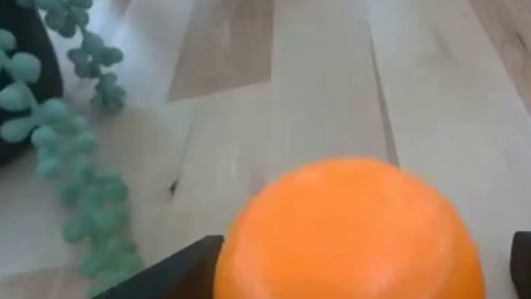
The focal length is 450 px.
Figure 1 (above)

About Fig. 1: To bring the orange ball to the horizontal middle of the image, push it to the left.
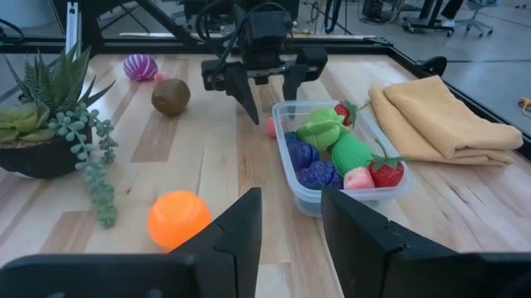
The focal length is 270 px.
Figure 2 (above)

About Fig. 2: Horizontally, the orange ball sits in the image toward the left.
